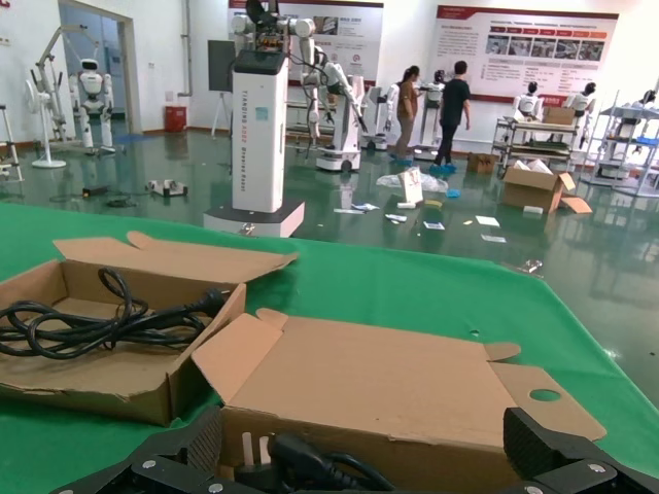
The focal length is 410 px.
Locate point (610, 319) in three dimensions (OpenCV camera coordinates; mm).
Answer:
(1591, 402, 2281)

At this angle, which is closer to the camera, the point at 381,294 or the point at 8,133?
the point at 381,294

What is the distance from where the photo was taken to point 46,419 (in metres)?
0.328

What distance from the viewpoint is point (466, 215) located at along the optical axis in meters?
4.099

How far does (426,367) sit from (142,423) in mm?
266

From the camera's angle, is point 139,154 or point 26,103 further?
point 139,154

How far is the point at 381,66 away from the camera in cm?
656.1

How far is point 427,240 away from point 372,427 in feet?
10.108

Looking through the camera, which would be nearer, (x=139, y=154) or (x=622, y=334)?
(x=622, y=334)

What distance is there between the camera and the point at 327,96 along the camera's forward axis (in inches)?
212.36

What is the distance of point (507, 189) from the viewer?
4675 mm

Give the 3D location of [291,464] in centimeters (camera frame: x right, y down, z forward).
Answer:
(-2.5, 13.7, 25.5)

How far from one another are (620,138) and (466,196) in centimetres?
252.0

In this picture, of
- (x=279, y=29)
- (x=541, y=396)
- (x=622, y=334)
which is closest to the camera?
(x=541, y=396)

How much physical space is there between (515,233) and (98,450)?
151.41 inches

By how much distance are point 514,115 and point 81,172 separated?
5935mm

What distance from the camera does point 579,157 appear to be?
5987mm

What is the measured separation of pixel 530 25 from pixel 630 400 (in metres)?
7.162

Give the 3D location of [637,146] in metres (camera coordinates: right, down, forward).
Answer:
(4.244, -1.425, 5.527)

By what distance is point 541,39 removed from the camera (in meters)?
6.055

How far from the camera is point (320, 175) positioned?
530.9 cm

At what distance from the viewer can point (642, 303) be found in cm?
251.2

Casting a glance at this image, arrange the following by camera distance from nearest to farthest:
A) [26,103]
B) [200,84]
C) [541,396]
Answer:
1. [541,396]
2. [26,103]
3. [200,84]
